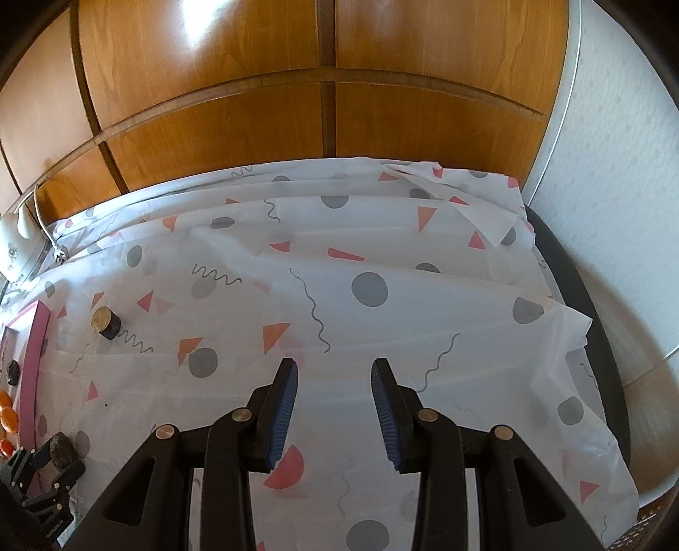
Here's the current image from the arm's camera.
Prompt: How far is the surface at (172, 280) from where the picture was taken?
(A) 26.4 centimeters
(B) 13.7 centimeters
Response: A

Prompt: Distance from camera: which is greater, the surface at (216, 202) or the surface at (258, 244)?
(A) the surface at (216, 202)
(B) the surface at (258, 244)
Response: A

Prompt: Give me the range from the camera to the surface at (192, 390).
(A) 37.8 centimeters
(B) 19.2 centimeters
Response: B

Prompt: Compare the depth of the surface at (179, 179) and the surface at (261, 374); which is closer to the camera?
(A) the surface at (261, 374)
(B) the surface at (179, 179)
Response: A

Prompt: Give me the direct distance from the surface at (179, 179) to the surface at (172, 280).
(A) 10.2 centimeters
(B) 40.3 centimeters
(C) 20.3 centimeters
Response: C

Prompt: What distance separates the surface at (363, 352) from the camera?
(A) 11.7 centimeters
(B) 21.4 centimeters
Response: B

